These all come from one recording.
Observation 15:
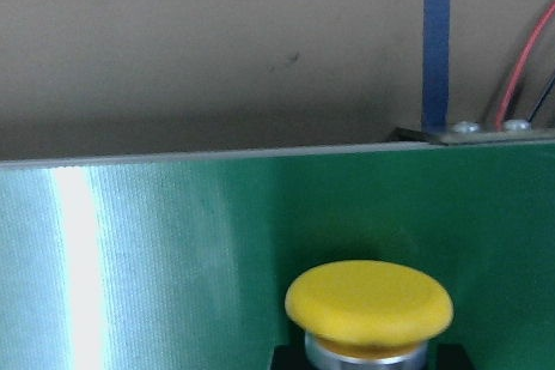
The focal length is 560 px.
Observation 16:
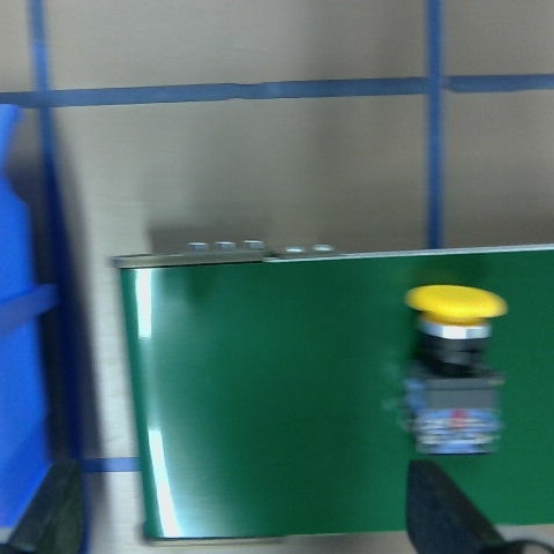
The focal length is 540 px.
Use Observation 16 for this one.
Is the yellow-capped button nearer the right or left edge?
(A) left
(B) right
B
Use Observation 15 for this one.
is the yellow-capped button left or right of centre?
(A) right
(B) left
A
